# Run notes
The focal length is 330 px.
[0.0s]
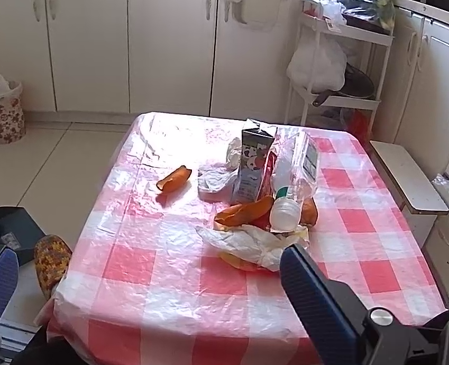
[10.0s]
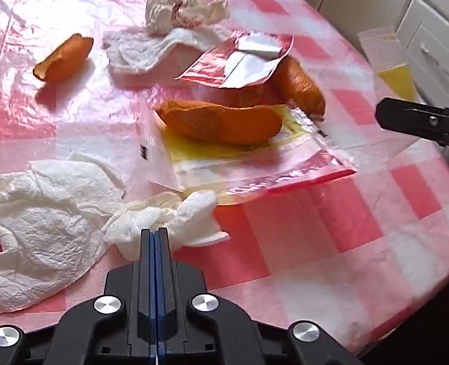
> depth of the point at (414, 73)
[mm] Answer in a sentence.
From where the picture was taken, the point at (414, 73) is about 774 mm away.
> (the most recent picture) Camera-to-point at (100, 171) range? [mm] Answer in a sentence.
The estimated depth of the point at (100, 171) from the camera is 182 mm.
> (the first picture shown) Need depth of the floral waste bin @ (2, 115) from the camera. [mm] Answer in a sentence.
The range from the camera to the floral waste bin @ (2, 115) is 1157 mm.
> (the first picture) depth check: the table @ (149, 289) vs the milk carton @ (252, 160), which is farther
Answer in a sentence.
Ranking the table @ (149, 289) and the milk carton @ (252, 160) by depth, the farther comes out as the milk carton.
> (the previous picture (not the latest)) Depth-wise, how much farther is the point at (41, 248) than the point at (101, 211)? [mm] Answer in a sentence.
Measured from the camera, the point at (41, 248) sits behind the point at (101, 211) by 261 mm.
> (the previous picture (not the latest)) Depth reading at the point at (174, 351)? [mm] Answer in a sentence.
The estimated depth of the point at (174, 351) from the camera is 304 mm.
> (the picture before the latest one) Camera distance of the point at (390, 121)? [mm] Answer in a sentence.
Relative to the camera, the point at (390, 121) sits at a depth of 1227 mm.
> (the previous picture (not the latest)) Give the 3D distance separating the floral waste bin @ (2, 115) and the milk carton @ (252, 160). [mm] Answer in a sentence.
Measured point to point, the floral waste bin @ (2, 115) and the milk carton @ (252, 160) are 1261 mm apart.
